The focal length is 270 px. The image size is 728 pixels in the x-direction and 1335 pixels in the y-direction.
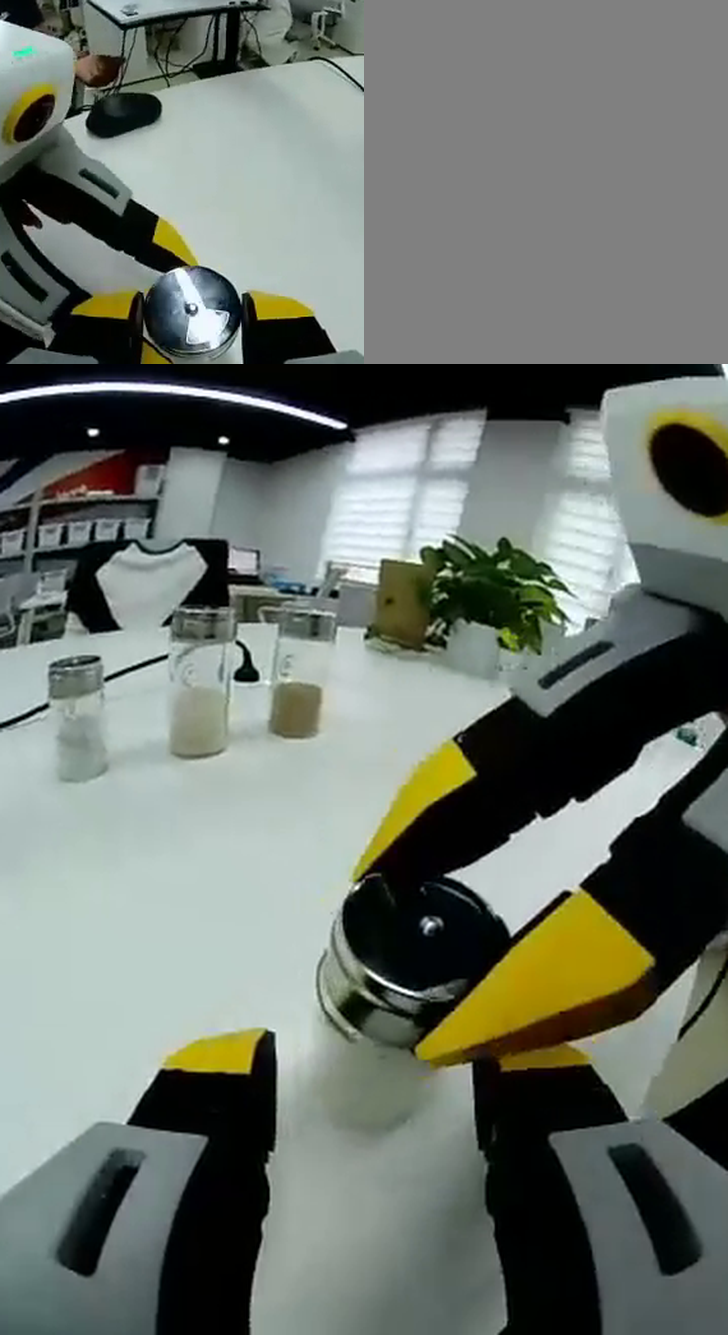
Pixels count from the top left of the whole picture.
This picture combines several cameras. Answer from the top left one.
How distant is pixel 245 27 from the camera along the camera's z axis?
165.9 centimetres

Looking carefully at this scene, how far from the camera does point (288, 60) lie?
1.711 metres

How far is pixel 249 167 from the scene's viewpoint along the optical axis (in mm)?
281

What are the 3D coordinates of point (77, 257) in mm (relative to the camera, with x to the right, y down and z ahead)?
(-92, 66, 217)

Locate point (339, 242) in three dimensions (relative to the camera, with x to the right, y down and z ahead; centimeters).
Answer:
(14.5, 5.7, 21.5)

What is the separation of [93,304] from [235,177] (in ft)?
0.677

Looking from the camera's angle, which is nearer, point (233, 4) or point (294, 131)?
point (294, 131)

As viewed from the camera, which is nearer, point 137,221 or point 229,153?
point 137,221

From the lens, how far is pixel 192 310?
4.25 inches

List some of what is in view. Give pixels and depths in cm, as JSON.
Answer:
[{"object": "shiny steel cap", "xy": [192, 310], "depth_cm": 10.8}, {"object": "black mouse", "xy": [121, 113], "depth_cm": 32.2}]

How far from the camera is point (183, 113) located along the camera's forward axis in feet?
1.153

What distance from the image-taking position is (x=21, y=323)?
8.6 centimetres

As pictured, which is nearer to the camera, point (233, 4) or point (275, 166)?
point (275, 166)

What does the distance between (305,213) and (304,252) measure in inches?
1.66

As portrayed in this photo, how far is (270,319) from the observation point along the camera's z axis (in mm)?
81

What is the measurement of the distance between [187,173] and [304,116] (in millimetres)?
198

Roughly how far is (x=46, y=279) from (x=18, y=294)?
0.015 metres

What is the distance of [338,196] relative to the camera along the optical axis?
0.821 ft
